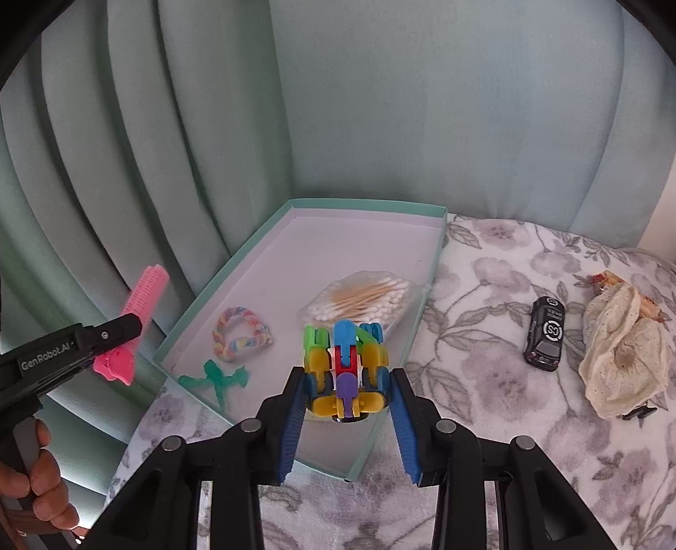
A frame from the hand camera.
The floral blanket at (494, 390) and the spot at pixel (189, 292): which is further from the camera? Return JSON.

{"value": "spot at pixel (189, 292)"}

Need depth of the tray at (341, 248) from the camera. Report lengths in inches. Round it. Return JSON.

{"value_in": 13}

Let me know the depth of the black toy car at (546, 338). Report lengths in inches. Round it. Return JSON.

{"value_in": 6}

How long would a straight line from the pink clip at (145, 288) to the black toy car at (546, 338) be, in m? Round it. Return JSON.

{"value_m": 0.32}

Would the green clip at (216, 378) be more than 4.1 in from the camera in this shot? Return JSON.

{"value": true}

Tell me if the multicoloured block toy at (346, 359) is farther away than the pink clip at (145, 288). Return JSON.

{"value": false}

